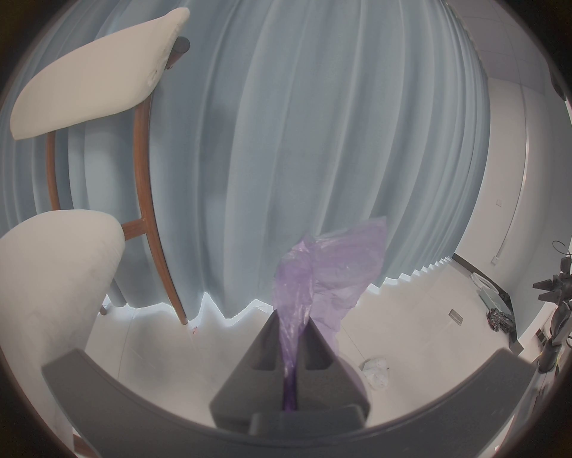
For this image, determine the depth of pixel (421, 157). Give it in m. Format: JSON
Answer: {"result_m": 0.417}
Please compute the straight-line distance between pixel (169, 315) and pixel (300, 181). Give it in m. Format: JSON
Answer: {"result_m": 0.627}
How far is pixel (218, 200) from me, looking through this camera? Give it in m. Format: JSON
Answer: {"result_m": 0.325}
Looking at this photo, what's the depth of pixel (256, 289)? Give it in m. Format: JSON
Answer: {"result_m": 0.559}
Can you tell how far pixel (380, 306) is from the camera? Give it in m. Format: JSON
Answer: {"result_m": 0.667}
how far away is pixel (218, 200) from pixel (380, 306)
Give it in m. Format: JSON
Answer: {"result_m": 0.856}
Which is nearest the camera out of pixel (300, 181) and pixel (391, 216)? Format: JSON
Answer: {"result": "pixel (300, 181)"}
